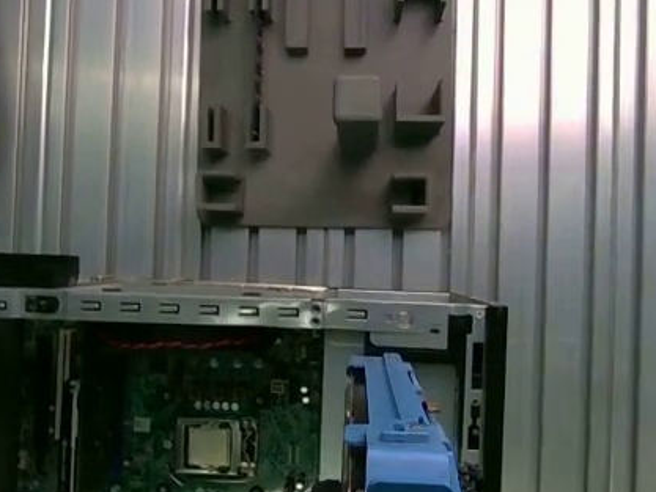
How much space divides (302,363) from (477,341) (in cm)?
19.1

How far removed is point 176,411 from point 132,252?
13.5 centimetres

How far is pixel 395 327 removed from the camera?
34.2 centimetres

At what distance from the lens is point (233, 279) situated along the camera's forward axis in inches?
20.37

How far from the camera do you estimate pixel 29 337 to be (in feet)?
1.67

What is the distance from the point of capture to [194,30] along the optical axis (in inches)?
20.72

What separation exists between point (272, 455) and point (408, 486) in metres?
0.40

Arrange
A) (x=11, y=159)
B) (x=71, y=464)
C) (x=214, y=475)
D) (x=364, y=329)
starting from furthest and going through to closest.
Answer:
(x=11, y=159)
(x=214, y=475)
(x=71, y=464)
(x=364, y=329)

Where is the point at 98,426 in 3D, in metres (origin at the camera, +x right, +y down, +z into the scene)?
(-0.168, 0.132, 0.459)

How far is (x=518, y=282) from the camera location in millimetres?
505

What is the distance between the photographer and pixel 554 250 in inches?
19.86

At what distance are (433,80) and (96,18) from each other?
287mm

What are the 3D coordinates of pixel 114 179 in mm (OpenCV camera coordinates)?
(-177, -55, 526)

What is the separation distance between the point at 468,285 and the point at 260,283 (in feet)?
0.56

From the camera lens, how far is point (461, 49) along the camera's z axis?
51.4 centimetres

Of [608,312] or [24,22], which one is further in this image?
[24,22]

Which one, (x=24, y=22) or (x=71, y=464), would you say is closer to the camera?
(x=71, y=464)

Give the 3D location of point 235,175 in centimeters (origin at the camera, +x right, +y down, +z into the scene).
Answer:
(-7.1, -5.4, 48.5)

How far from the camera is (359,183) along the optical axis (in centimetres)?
51.0

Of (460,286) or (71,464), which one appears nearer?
(71,464)

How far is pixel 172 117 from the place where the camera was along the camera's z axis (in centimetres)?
52.5

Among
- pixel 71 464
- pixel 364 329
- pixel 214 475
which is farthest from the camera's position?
pixel 214 475

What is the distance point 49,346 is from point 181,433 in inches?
5.01
